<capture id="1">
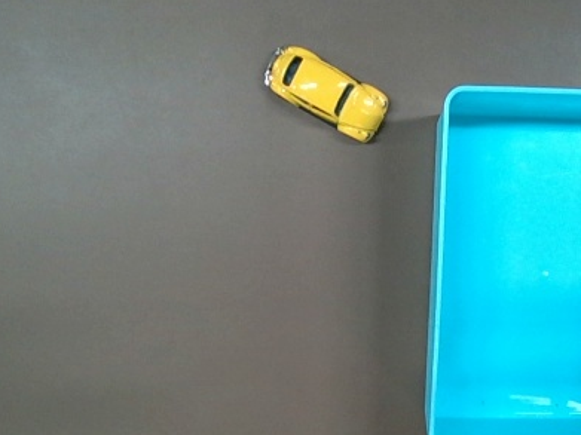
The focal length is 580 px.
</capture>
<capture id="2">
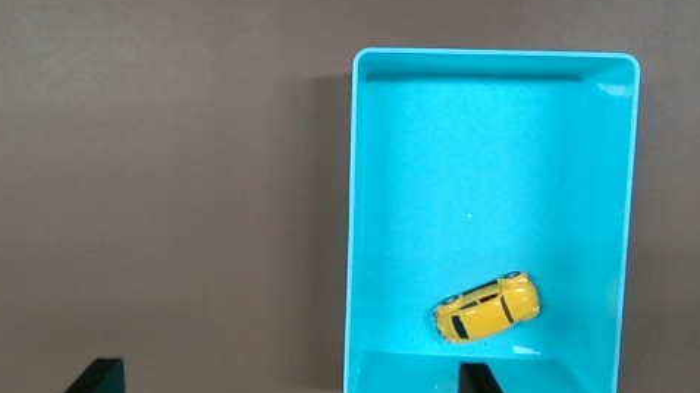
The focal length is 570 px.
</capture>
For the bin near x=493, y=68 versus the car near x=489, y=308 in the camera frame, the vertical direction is up.
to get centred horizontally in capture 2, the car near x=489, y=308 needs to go left.
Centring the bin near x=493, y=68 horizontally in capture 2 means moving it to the left.
